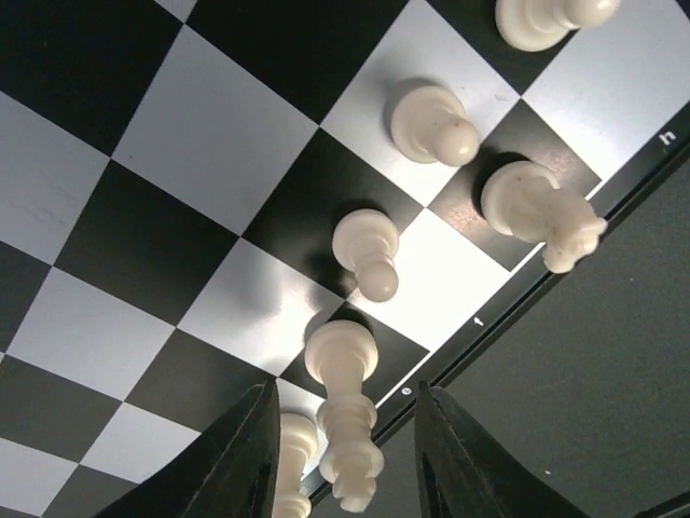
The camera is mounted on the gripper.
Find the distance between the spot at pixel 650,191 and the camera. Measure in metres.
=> 0.106 m.
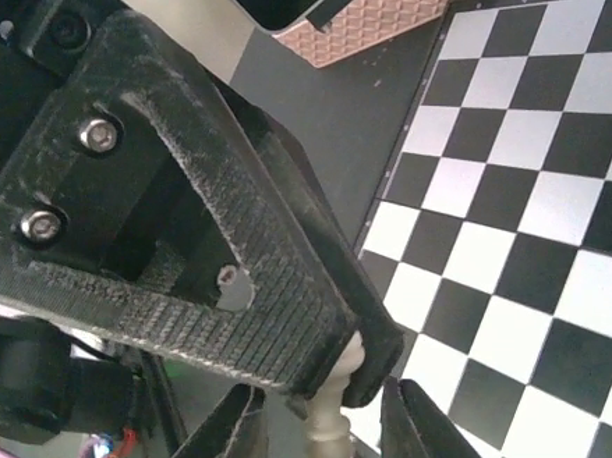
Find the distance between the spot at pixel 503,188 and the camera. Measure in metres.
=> 0.274 m.
